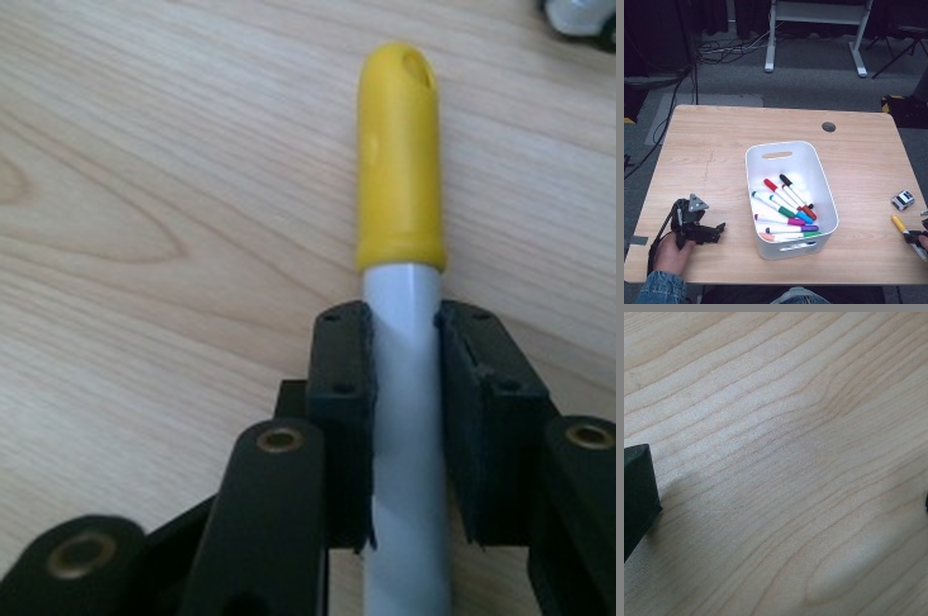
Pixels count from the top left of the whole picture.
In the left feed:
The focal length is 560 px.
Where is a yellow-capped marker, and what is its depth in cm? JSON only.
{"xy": [401, 193], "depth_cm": 8.9}
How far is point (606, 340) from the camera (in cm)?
11.3
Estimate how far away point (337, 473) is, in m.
0.073
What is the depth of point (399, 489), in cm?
8.3
